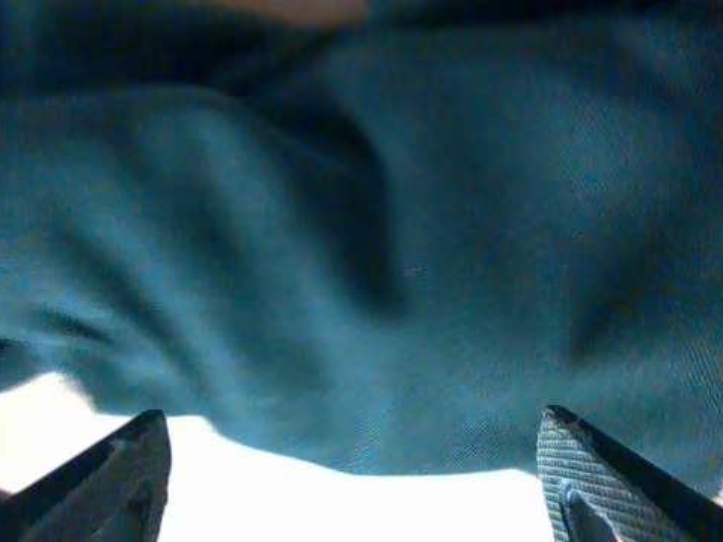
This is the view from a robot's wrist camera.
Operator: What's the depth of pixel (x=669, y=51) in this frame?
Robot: approximately 10.9 centimetres
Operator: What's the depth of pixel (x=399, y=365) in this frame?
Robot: approximately 12.9 centimetres
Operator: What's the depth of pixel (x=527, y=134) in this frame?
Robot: approximately 11.8 centimetres
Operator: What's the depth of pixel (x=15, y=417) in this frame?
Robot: approximately 30.2 centimetres
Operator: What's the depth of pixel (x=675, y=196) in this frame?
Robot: approximately 12.1 centimetres
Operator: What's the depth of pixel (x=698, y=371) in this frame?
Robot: approximately 13.5 centimetres
